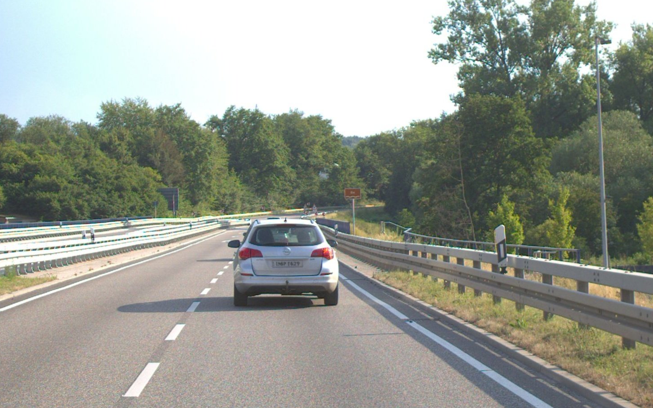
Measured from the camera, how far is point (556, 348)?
17293 millimetres

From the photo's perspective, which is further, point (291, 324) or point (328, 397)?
point (291, 324)

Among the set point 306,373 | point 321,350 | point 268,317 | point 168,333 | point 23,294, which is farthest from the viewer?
point 23,294

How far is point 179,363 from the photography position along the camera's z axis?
17261 mm

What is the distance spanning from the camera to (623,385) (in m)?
13.4

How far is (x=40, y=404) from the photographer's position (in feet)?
43.1

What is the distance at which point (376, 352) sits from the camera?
62.0 feet

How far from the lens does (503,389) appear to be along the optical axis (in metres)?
14.5

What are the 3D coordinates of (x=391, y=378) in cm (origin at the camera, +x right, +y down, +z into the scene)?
(67, 177, 1565)

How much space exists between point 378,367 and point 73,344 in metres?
5.25

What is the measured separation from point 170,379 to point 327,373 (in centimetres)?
175

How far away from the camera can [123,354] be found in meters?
18.7

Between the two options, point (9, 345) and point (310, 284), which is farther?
point (310, 284)

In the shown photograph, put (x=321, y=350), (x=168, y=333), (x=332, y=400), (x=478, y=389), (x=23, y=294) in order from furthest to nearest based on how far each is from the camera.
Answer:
(x=23, y=294) → (x=168, y=333) → (x=321, y=350) → (x=478, y=389) → (x=332, y=400)

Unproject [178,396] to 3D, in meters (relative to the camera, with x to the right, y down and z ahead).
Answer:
(-1.34, 1.74, 13.90)

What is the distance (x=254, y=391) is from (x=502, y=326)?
24.6 feet

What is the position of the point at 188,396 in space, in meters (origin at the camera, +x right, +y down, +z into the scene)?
(-1.25, 1.74, 13.91)

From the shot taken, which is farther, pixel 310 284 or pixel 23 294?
pixel 23 294

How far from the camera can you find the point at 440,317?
25129 millimetres

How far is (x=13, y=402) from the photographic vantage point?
13.2 metres

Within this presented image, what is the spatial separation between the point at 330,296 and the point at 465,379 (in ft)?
29.3

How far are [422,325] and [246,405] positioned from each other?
11.2m

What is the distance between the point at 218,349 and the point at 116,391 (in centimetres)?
528
